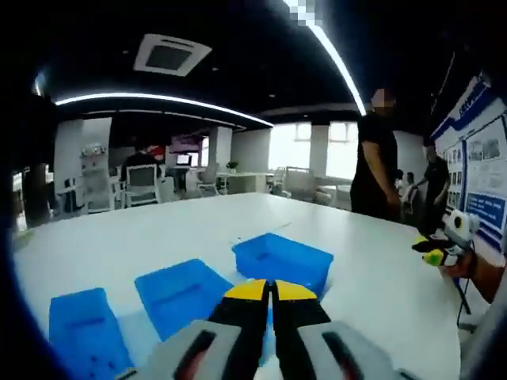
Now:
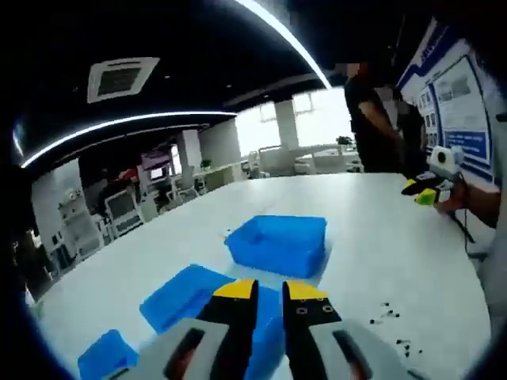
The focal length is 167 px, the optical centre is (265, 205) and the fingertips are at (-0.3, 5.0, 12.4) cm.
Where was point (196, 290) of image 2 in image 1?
[193, 283]
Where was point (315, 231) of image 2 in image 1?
[320, 264]
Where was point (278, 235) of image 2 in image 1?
[285, 257]
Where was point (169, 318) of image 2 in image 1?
[161, 299]
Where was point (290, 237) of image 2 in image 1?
[295, 262]
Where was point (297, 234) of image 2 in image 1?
[302, 262]
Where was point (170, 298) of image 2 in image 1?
[166, 282]
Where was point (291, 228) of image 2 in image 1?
[299, 255]
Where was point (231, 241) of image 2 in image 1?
[239, 249]
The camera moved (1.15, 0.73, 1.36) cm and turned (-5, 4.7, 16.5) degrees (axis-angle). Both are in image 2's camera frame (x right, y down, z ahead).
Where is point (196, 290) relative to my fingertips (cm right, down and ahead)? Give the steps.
In image 1: (193, 283)
Lens distortion: too large to triangulate
Depth ≈ 23.6 cm
Right of the camera ≈ -11.6 cm
Down from the camera ≈ 14.3 cm
Offset = (right, down, depth) - fingertips = (-11.6, 14.3, 23.6) - (-0.3, 5.0, 12.4) = (-11.3, 9.3, 11.2) cm
If I closed now, would that point be between the fingertips? no
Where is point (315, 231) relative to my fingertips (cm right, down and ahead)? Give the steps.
In image 1: (320, 264)
Lens distortion: small
Without the rotation = (320, 264) rotated by (5, -4.7, -16.5) degrees = (316, 232)
Shift in x = 316 - 315 = 1 px, too small to triangulate
Depth ≈ 31.9 cm
Right of the camera ≈ 10.0 cm
Down from the camera ≈ 5.2 cm
Offset = (right, down, depth) - fingertips = (10.0, 5.2, 31.9) - (-0.3, 5.0, 12.4) = (10.3, 0.2, 19.5) cm
If I closed now, would that point be between the fingertips? no
